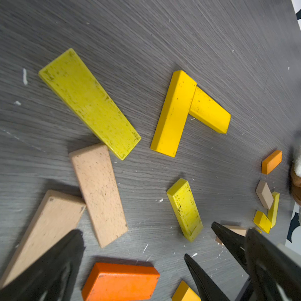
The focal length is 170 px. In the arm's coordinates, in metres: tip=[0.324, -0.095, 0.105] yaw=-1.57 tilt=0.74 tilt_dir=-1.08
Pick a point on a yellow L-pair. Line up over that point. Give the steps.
Yellow L-pair: at (172, 115)
Where the gripper would land: (107, 194)
Offset right in the picture ≈ 0.076 m
Offset up in the picture ≈ 0.068 m
Picture right, in the arm's axes = (cos(yaw), sin(yaw)) = (cos(-1.57), sin(-1.57)) = (0.001, -1.000)
Picture up, in the arm's axes = (-sin(yaw), cos(yaw)) = (1.000, 0.001)
Move = offset right × picture right + offset up × picture up = 0.076 × (0.001, -1.000) + 0.068 × (1.000, 0.001) = (0.068, -0.076) m
Goal = tip + move = (0.324, -0.095) + (0.068, -0.076) = (0.392, -0.171) m
Length of the move = √(0.068² + (-0.076)²) = 0.102 m
Lined up before the move (within 0.02 m)? 0.102 ≥ 0.02, so no
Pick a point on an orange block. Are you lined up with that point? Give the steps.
Orange block: at (120, 281)
Where the gripper would land: (107, 194)
Offset right in the picture ≈ 0.010 m
Offset up in the picture ≈ -0.094 m
Picture right, in the arm's axes = (cos(yaw), sin(yaw)) = (cos(-1.57), sin(-1.57)) = (0.001, -1.000)
Picture up, in the arm's axes = (-sin(yaw), cos(yaw)) = (1.000, 0.001)
Move = offset right × picture right + offset up × picture up = 0.010 × (0.001, -1.000) + (-0.094) × (1.000, 0.001) = (-0.094, -0.010) m
Goal = tip + move = (0.324, -0.095) + (-0.094, -0.010) = (0.230, -0.105) m
Length of the move = √((-0.094)² + (-0.010)²) = 0.095 m
Lined up (within 0.02 m)? 0.095 ≥ 0.02, so no
